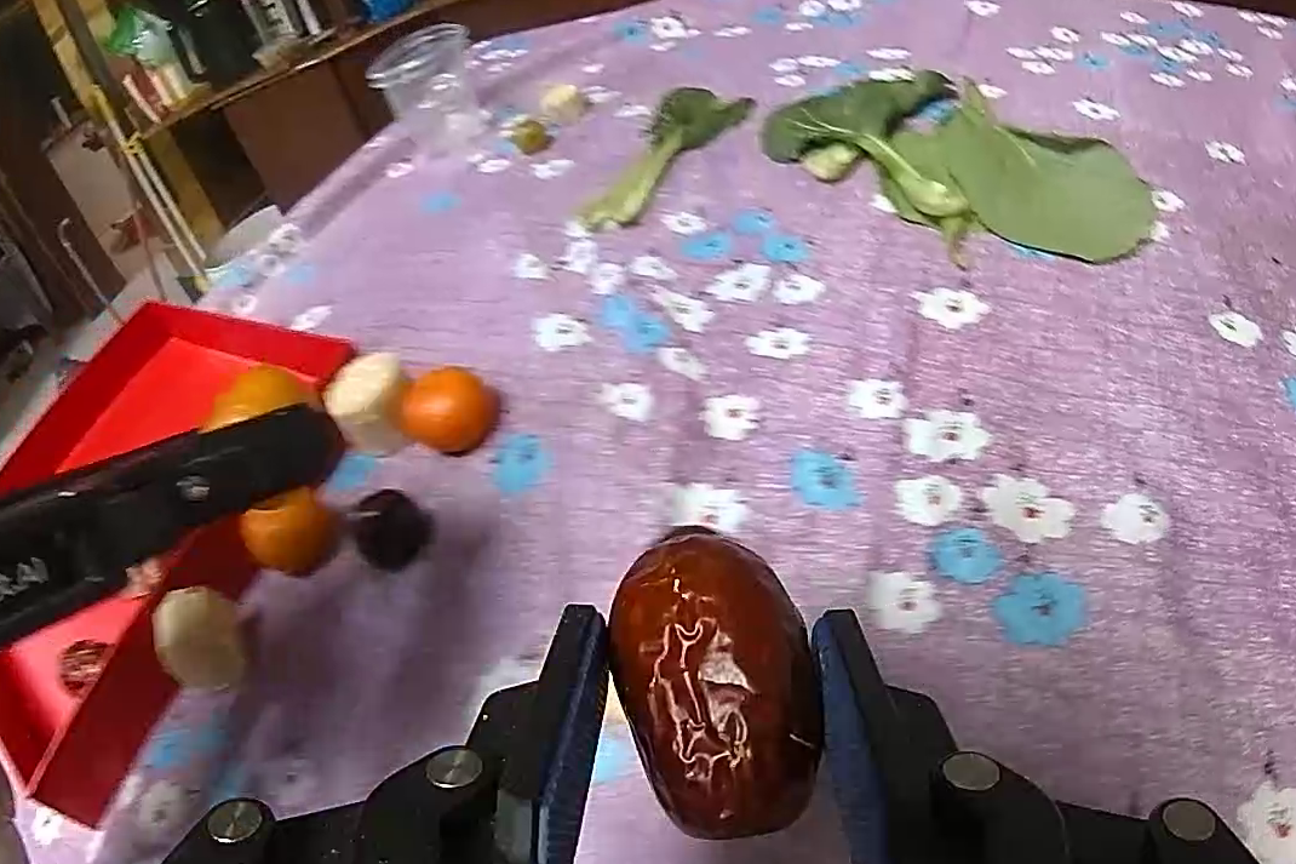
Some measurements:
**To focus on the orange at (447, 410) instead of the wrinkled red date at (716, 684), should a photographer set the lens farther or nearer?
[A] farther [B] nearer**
A

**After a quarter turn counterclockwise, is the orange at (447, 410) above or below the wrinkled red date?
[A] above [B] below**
B

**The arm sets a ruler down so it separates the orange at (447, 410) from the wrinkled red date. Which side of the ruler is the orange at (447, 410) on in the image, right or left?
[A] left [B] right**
A

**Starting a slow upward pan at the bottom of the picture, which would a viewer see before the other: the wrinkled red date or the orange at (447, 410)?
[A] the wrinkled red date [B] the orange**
A

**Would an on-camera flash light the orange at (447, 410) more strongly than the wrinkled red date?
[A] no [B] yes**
A

